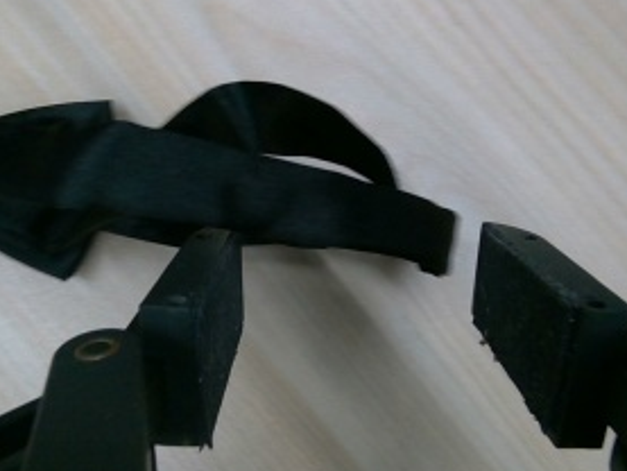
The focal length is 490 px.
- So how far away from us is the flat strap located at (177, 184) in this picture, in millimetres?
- 104 mm
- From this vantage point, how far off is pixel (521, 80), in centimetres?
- 15.4 cm
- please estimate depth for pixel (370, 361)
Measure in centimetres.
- 14.0 cm
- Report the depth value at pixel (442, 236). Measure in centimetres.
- 12.9 cm
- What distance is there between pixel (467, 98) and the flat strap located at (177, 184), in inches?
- 3.7 in
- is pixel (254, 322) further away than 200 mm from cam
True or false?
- False
